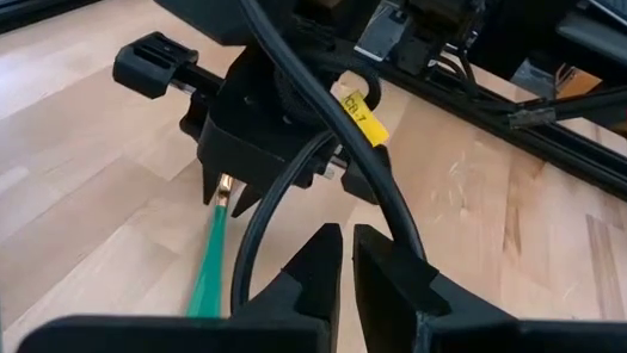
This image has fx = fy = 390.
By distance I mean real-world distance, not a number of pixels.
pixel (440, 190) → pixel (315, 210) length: 15 cm
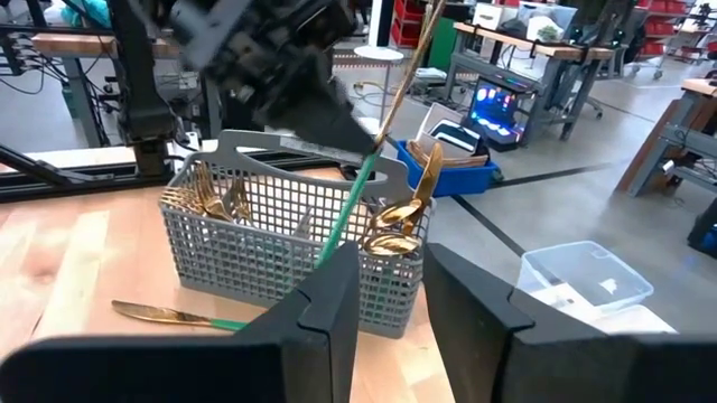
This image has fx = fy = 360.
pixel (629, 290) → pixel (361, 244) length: 164 cm
